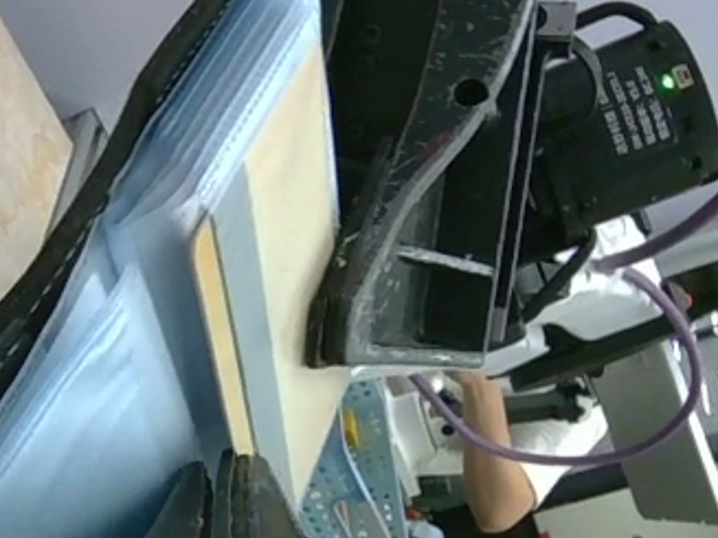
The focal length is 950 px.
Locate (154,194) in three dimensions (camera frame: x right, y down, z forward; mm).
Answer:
(-28, -10, 127)

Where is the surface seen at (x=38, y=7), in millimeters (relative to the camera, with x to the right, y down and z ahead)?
(-234, -190, 681)

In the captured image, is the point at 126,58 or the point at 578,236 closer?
the point at 578,236

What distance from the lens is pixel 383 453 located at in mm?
1072

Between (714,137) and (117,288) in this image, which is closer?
(117,288)

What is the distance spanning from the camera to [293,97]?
15.3 centimetres

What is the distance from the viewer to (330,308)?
6.90 inches

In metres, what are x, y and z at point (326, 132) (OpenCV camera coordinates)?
(-0.006, -0.024, 0.172)

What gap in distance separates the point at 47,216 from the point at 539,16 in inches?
16.11

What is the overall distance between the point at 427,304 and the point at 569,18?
3.30 inches

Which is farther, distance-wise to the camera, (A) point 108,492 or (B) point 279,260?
(B) point 279,260

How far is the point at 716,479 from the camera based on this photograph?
1023 mm

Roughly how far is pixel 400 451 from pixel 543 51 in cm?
125.7

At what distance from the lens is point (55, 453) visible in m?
0.111

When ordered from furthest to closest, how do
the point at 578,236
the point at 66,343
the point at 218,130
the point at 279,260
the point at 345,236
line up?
the point at 578,236 > the point at 345,236 > the point at 279,260 > the point at 218,130 > the point at 66,343

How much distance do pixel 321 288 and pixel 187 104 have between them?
5.0 cm

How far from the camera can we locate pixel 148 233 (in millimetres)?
126

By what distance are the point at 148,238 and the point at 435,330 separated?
0.126m

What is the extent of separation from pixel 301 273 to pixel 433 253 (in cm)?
6.9

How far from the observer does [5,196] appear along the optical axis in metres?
0.536

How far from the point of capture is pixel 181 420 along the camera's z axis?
0.455 feet

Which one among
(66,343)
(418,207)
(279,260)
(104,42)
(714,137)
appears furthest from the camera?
(104,42)

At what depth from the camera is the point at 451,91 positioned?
0.737 ft
